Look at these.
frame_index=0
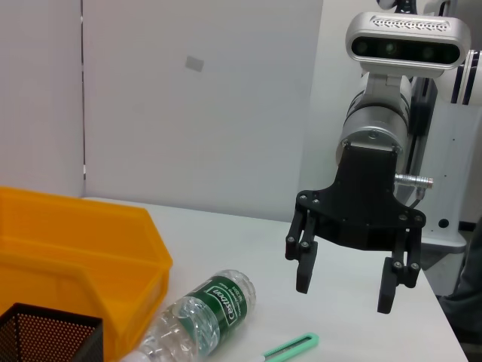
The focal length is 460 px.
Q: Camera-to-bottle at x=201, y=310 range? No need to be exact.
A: 45 cm
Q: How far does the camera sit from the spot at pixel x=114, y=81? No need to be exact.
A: 80 cm
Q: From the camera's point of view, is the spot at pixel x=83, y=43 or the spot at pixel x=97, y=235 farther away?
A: The spot at pixel x=83, y=43
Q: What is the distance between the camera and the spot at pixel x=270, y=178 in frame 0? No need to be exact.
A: 83 cm
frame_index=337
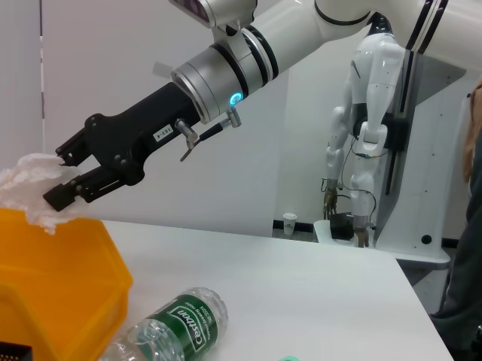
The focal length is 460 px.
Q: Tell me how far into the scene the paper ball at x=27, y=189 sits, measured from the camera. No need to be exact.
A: 42 cm
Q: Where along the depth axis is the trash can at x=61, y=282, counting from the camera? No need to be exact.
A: 46 cm
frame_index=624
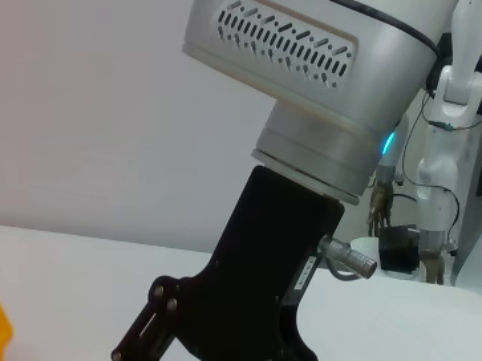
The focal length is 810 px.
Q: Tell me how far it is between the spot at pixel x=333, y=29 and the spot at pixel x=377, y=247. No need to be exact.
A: 191 cm
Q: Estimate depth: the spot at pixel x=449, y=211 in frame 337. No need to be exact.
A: 247 cm
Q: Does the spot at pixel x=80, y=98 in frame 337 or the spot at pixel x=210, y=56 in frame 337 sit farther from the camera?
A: The spot at pixel x=80, y=98 in frame 337
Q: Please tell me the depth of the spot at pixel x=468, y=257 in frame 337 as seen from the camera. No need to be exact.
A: 142 cm
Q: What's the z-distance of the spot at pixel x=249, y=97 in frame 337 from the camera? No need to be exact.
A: 74 cm
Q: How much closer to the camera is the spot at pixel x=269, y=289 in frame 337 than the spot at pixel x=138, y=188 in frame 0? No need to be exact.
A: 26 cm
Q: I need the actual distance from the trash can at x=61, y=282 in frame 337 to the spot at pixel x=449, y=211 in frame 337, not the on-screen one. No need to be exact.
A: 239 cm
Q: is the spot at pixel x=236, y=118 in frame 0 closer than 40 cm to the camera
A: No
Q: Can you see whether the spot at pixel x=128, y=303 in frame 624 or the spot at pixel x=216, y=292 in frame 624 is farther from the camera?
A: The spot at pixel x=128, y=303 in frame 624
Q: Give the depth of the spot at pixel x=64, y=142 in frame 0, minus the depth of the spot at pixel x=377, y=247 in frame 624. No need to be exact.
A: -140 cm
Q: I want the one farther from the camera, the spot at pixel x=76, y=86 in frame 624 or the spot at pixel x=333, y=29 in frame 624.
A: The spot at pixel x=76, y=86 in frame 624
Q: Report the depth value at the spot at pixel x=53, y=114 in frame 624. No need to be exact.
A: 74 cm
